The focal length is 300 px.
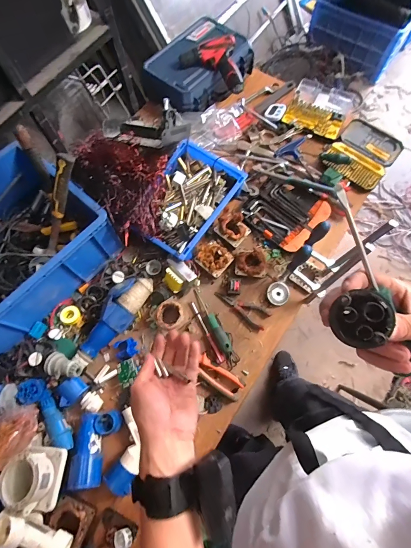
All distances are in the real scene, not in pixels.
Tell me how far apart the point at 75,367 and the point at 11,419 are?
0.486 feet

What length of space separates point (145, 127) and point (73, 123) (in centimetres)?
58.4

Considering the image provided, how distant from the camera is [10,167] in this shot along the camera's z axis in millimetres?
810

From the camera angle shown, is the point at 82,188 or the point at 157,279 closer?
the point at 82,188

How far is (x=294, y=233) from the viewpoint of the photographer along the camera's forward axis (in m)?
0.882

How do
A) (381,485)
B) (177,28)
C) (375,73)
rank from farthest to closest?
1. (375,73)
2. (177,28)
3. (381,485)

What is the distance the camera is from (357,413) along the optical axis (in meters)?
0.584

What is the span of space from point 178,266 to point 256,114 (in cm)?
63.1

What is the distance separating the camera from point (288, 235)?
878 mm

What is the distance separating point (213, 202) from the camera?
2.763 feet

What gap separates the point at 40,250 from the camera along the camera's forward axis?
2.654ft

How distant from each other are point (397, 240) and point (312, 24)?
1.737 metres

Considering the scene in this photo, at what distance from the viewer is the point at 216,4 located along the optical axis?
73.53 inches

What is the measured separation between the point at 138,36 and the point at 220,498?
78.87 inches

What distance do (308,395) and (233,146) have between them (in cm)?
76.7

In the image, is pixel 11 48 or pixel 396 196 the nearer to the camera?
pixel 11 48

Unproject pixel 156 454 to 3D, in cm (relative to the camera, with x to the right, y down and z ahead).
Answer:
(-5.1, 18.4, 31.1)

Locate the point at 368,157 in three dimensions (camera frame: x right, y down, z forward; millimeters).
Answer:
(516, -369, 962)

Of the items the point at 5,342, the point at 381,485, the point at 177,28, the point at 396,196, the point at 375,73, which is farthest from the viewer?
the point at 375,73

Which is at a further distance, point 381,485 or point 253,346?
point 253,346

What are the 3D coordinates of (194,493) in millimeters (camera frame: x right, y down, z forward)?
(-10, 215, 297)

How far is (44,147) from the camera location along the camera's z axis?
0.967 metres

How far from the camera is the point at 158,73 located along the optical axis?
0.981 m
